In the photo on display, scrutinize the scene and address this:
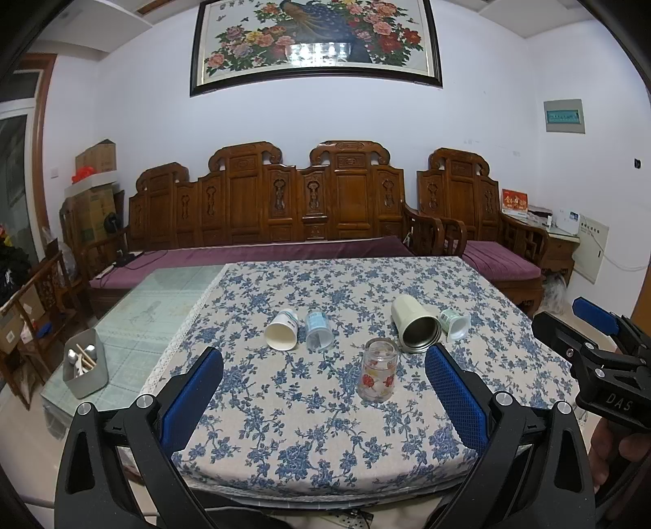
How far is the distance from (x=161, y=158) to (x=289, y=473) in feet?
6.749

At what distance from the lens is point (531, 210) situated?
145.2 cm

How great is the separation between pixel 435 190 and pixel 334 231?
2.498 feet

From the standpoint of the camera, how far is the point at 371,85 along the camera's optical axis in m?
1.300

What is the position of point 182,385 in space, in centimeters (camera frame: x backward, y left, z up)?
(-7.9, 5.6, -4.2)

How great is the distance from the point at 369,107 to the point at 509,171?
1.204 meters

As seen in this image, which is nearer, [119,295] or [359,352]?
[359,352]

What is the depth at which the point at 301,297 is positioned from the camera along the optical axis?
722 mm

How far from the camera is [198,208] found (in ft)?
5.090

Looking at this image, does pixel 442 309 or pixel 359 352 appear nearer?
pixel 359 352

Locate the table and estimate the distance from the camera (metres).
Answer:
(326, 448), 0.312 metres

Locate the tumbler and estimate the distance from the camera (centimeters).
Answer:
(415,328), 51.8 centimeters

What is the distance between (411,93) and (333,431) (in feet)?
6.184

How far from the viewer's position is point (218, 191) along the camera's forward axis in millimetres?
1529

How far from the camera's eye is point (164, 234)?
1581 mm

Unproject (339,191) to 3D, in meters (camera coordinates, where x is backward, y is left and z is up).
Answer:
(-1.537, -0.091, 0.548)

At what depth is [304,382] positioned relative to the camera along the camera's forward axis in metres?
0.437

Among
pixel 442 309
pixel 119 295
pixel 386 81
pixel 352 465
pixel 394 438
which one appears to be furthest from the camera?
pixel 386 81

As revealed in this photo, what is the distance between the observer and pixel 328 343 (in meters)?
0.525
